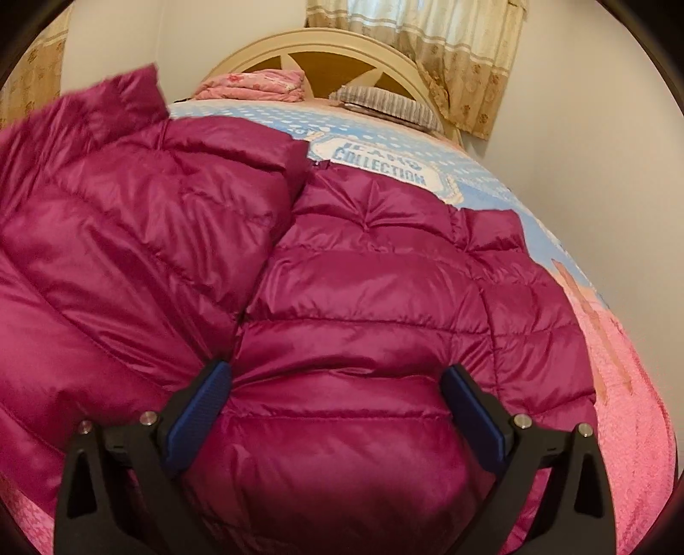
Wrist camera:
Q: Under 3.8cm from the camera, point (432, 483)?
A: No
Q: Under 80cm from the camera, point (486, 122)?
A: No
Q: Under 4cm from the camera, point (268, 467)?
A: No
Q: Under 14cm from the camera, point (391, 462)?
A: Yes
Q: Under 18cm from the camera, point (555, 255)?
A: No
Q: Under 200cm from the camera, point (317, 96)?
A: Yes
